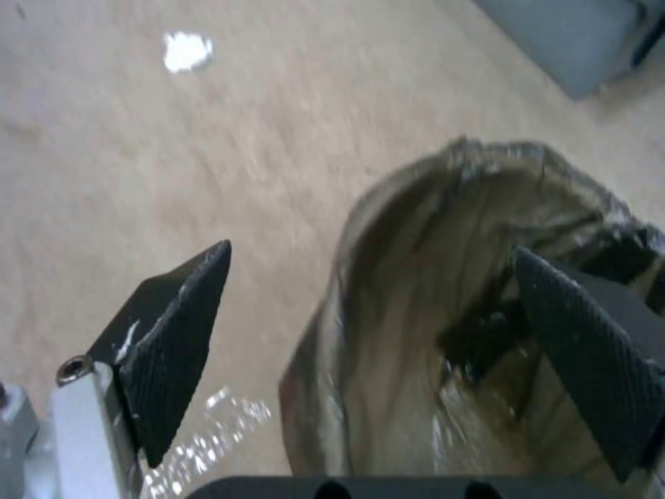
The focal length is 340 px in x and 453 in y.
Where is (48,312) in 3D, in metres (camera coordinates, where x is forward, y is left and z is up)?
(0.389, 0.329, -0.048)

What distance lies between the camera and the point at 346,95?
64.5 centimetres

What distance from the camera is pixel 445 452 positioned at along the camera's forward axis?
1.233 feet

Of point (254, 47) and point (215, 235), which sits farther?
point (254, 47)

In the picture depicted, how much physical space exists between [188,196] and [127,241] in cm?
9.3

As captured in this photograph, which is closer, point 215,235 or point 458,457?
point 458,457

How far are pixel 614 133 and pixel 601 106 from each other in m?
0.07

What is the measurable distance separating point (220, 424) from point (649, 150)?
0.91 meters

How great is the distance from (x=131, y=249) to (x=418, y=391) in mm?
382

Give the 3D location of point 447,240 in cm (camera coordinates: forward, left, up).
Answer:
(28.4, -9.7, 0.9)

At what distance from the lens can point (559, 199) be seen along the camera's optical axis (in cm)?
23.6

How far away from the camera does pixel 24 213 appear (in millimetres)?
434

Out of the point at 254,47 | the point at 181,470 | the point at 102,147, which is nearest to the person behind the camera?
the point at 181,470

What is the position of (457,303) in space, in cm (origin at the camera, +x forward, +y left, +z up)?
(33.1, -12.2, -3.5)

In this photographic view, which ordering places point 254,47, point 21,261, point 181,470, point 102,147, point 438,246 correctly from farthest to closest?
point 254,47
point 102,147
point 21,261
point 181,470
point 438,246

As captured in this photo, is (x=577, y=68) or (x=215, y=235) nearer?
(x=215, y=235)

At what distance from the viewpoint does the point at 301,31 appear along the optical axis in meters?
0.71

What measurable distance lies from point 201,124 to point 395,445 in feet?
1.52

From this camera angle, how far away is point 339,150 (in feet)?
1.91

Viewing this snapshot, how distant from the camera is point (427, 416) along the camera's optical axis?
38.1cm

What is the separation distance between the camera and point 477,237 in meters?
0.28

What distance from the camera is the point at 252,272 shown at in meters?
0.46

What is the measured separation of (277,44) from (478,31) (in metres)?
0.49
